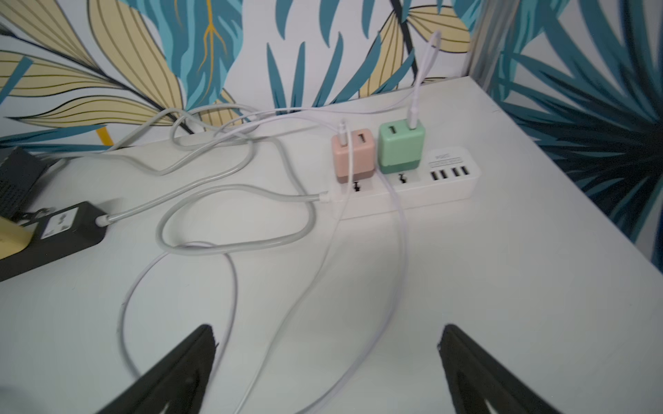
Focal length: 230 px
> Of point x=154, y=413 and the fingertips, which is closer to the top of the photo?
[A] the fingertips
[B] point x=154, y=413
A
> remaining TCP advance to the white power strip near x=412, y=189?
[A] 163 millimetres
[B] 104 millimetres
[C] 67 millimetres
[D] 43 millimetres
A
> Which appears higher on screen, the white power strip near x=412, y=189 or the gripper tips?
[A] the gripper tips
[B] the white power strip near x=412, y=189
B
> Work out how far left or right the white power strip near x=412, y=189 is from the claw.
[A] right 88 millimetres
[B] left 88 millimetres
A
